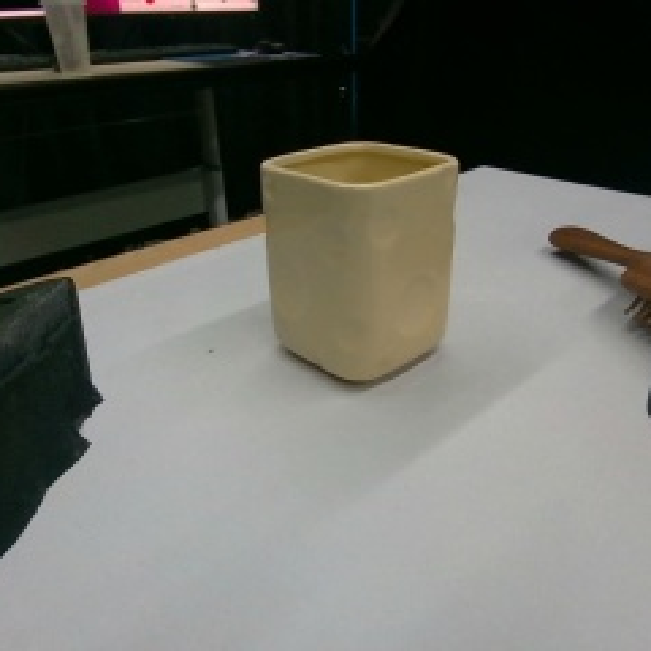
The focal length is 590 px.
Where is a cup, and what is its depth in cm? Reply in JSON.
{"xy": [359, 196], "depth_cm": 26.2}
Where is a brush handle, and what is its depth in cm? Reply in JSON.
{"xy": [573, 237], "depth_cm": 44.4}
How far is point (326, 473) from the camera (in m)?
0.259
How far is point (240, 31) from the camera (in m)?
1.919
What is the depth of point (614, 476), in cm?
25.3
